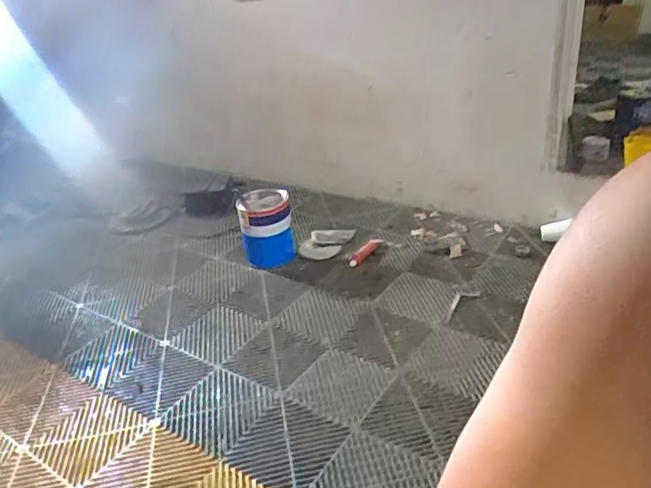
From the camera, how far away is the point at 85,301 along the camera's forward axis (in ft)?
5.383

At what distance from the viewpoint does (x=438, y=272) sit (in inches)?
63.23

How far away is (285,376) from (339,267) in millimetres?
456

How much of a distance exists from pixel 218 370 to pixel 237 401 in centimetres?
13.4

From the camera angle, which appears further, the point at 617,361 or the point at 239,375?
the point at 239,375

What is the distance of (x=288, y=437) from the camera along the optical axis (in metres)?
1.112

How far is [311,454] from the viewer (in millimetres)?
1072

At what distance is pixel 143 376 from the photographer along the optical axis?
1.329 metres

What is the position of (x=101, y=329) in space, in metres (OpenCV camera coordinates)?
(-0.625, 0.240, 1.519)

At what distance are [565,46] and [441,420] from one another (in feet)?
3.228

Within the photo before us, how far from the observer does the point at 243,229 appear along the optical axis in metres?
1.663

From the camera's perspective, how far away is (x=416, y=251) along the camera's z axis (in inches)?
66.79

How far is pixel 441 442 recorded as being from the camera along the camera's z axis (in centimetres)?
106.2

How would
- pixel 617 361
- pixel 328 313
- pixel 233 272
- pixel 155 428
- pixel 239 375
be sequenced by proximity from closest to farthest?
pixel 617 361
pixel 155 428
pixel 239 375
pixel 328 313
pixel 233 272

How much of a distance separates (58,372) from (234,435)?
21.54 inches

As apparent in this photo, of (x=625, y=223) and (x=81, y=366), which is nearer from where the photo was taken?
(x=625, y=223)

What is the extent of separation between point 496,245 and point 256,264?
758 mm

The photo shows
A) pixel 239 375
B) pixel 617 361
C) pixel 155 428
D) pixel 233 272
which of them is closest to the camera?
pixel 617 361

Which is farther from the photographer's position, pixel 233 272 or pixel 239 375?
pixel 233 272

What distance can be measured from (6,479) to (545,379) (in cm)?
120.8

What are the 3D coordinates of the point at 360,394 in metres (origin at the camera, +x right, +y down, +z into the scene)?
(0.078, 0.331, 1.201)

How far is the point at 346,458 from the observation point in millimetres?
1057

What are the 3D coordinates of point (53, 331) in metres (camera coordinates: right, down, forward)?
(-0.772, 0.248, 1.545)
